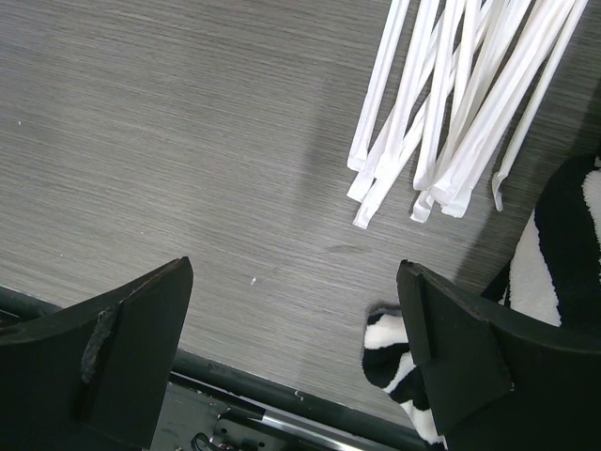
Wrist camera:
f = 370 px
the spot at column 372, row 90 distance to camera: 10.5 inches
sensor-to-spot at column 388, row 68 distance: 10.3 inches
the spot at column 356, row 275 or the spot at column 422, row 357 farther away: The spot at column 356, row 275
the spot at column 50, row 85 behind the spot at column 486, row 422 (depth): 9.0 inches
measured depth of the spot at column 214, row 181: 12.2 inches
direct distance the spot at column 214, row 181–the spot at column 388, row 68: 6.4 inches
